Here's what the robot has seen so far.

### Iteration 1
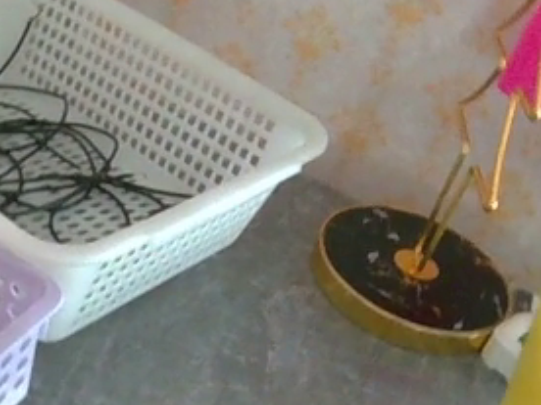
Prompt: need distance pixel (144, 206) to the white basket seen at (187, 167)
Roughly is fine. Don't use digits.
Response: five centimetres


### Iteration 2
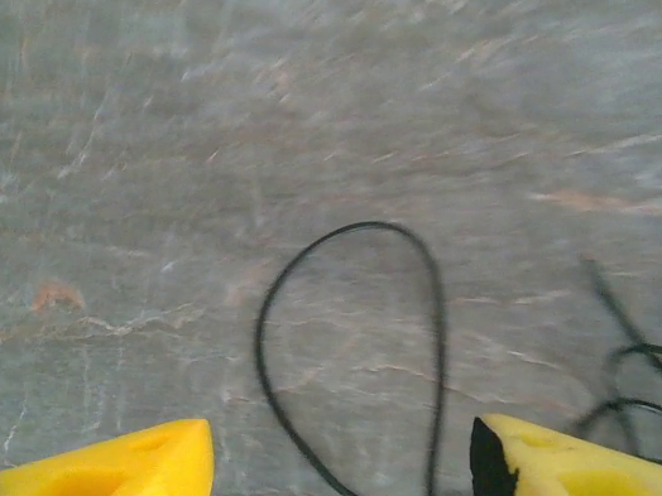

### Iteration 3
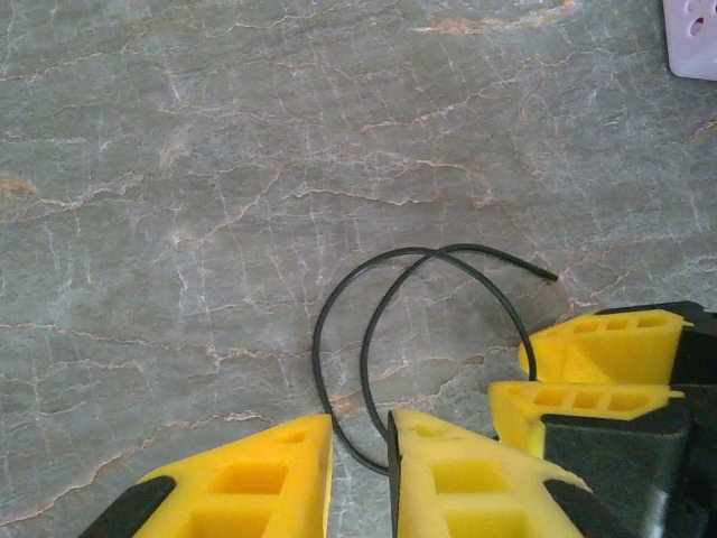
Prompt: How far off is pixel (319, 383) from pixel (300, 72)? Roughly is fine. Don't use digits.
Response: sixteen centimetres


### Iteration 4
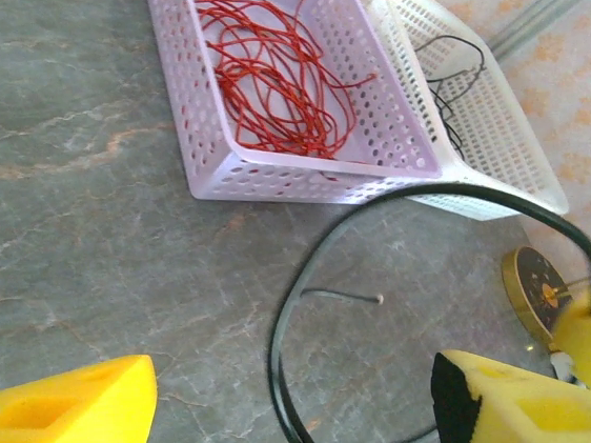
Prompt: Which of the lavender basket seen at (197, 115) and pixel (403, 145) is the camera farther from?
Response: pixel (403, 145)

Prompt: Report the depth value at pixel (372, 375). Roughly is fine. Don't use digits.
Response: thirty-six centimetres


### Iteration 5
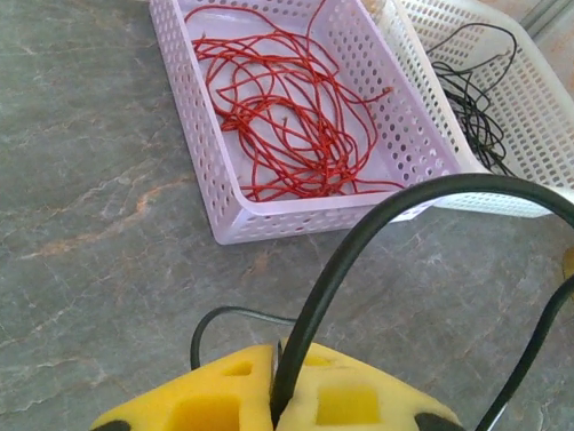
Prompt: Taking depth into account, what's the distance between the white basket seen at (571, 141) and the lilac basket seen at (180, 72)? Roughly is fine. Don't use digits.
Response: fifty-one centimetres

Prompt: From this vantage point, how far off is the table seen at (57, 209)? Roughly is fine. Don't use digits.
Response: thirty-five centimetres

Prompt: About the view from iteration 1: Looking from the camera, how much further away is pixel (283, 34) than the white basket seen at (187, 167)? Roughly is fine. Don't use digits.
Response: thirteen centimetres


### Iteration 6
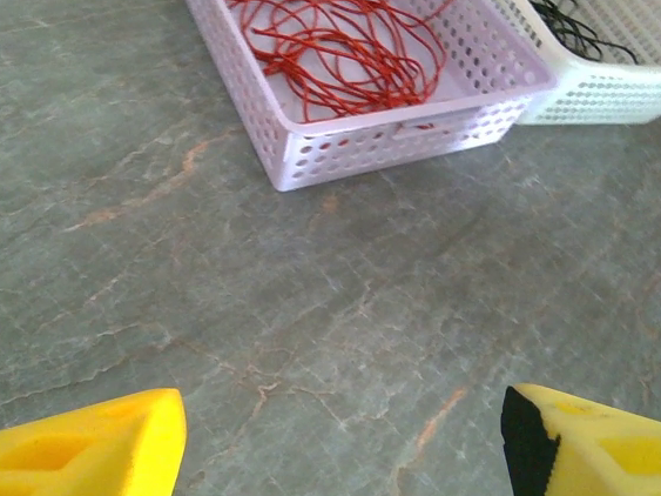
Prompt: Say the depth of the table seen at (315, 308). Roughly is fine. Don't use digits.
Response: thirty-two centimetres

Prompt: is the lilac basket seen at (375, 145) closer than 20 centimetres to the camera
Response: no

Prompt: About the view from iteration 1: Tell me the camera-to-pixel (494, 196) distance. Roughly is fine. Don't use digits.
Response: forty-eight centimetres

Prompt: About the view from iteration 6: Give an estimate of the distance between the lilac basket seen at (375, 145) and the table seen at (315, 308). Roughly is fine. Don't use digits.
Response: thirteen centimetres

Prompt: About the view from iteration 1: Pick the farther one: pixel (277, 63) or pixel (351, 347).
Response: pixel (277, 63)

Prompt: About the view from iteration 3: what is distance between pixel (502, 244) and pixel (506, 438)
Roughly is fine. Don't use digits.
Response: ten centimetres

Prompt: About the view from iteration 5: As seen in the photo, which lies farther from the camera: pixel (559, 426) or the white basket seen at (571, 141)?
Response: the white basket seen at (571, 141)

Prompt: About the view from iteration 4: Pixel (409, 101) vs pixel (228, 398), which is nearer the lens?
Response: pixel (228, 398)

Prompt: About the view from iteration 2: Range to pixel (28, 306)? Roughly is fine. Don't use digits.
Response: twenty centimetres

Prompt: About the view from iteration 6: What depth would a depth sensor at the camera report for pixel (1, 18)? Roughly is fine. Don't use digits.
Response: thirty-eight centimetres

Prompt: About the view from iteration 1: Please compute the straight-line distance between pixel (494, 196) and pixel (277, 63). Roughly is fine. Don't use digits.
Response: thirty-two centimetres

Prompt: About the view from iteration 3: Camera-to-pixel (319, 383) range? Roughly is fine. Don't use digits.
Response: nineteen centimetres

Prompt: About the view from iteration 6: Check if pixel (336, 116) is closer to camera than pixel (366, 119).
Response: no

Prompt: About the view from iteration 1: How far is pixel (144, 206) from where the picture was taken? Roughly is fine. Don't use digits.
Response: fifty-eight centimetres

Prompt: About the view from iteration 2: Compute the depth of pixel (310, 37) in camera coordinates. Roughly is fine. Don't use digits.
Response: twenty-five centimetres

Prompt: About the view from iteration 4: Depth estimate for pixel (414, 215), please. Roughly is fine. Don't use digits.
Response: fifty-two centimetres

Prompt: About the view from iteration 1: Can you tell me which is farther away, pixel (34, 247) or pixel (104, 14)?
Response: pixel (104, 14)

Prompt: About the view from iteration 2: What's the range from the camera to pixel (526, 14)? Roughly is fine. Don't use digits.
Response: twenty-eight centimetres

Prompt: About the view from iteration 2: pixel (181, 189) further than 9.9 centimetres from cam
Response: yes

